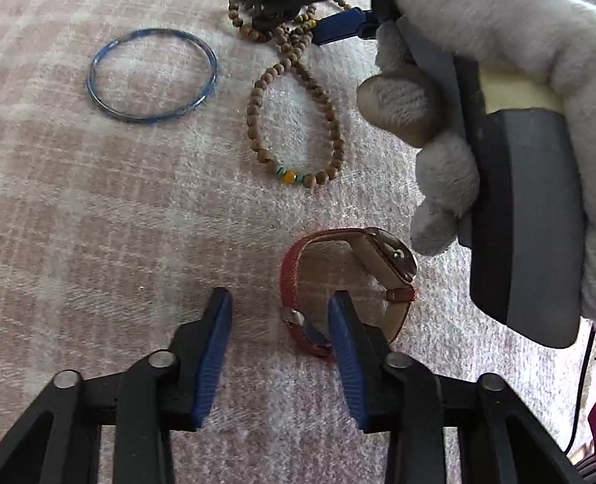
The point at (376, 242) is it farther from camera than the point at (418, 64)?
Yes
Straight-line distance, the point at (188, 128) to the point at (355, 302), in centimetres? Roughly is fine. Digits only.
11
Depth of the point at (163, 405) from the viewer, in centimetres? Roughly is fine. Digits only.
7
Along the viewing direction, how far away is the point at (276, 245), in centimetres? Roughly is fine. Digits only.
14
